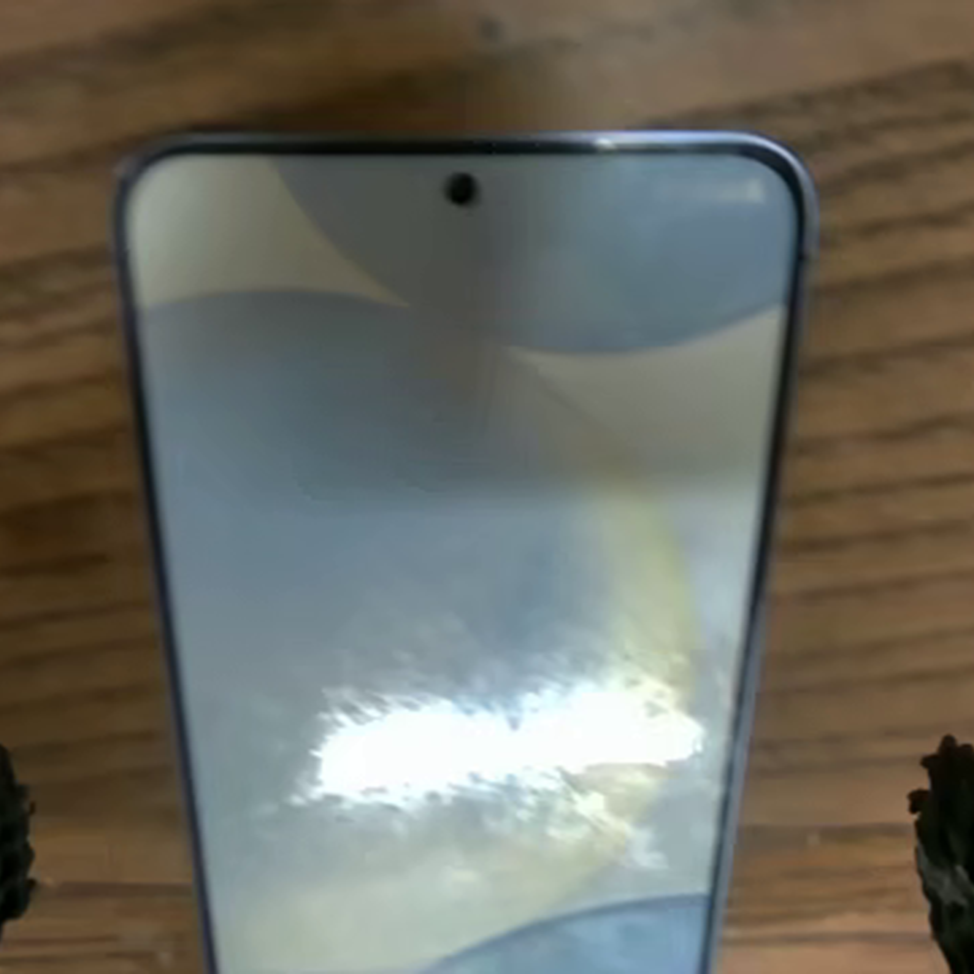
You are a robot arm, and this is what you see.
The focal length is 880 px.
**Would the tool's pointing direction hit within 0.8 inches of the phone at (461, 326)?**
no

